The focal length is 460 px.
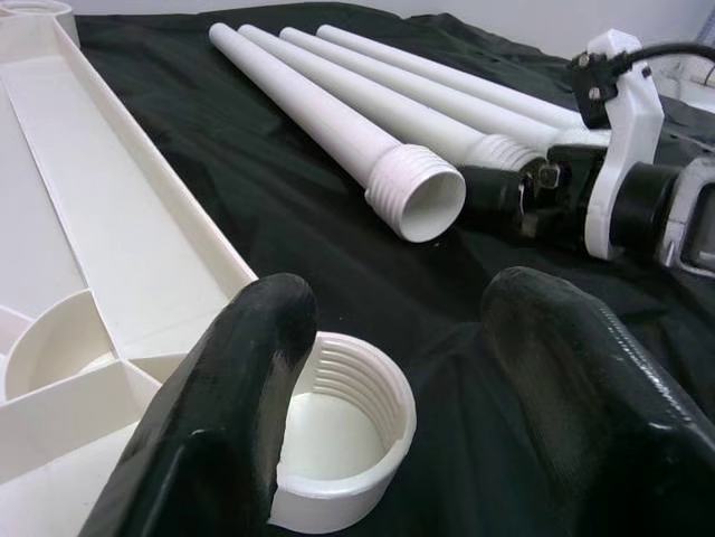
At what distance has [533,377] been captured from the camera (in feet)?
0.255

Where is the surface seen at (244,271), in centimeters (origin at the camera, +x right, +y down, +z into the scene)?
(-4.7, 0.1, 18.4)

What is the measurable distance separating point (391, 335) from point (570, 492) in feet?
0.498

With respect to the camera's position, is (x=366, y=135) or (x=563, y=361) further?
(x=366, y=135)

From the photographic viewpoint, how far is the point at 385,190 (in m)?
0.258

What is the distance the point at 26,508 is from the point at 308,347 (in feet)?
0.376

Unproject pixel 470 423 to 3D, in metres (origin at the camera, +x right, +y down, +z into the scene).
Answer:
(0.045, 0.063, 0.184)

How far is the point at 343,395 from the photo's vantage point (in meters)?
0.168

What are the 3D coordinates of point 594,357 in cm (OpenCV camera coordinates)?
(3.4, 1.3, 6.4)

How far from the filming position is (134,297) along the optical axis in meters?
0.199

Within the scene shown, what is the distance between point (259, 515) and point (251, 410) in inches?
0.72

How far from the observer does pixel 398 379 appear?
0.153 metres

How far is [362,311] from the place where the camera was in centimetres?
22.8

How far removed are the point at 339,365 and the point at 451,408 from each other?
2.27 inches

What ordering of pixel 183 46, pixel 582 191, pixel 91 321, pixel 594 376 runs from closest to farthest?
1. pixel 594 376
2. pixel 91 321
3. pixel 582 191
4. pixel 183 46

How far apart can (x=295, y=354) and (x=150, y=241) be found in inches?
6.81

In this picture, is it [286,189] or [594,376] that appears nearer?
[594,376]

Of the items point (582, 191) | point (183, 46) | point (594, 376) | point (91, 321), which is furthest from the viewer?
point (183, 46)

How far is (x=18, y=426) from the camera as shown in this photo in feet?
0.454

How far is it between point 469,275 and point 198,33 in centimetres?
47.2

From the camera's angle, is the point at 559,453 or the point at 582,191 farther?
the point at 582,191

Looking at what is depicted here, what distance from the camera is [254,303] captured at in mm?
80

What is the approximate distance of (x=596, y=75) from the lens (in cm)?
22.9
